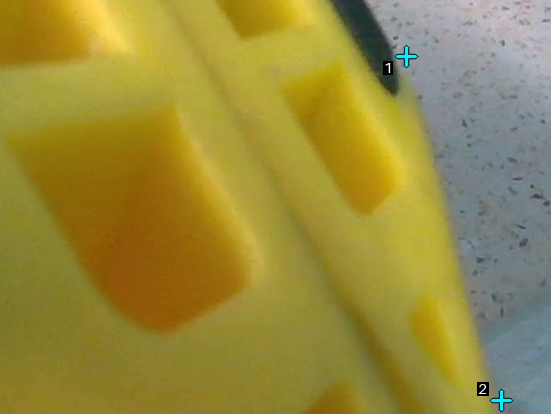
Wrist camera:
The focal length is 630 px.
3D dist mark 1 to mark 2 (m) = 0.163
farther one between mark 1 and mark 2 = mark 1
